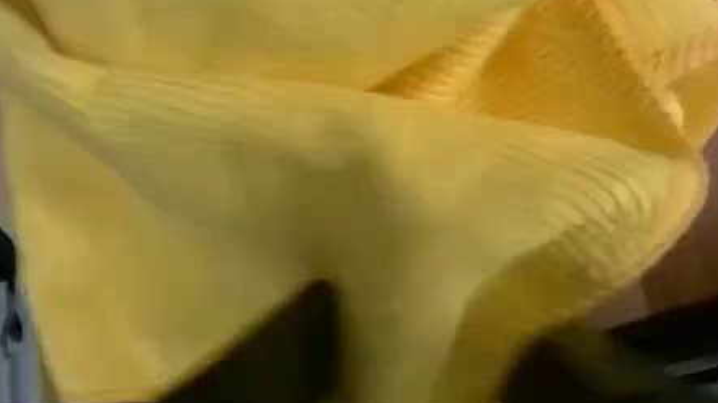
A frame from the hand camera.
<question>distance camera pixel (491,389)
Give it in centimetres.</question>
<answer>9.0cm</answer>
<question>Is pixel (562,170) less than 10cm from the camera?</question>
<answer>yes</answer>
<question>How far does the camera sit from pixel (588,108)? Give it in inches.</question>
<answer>3.7in</answer>
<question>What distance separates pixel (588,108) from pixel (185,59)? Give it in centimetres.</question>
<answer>7.4cm</answer>
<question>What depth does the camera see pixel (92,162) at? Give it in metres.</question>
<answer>0.113m</answer>
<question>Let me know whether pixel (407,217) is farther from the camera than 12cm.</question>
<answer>no</answer>
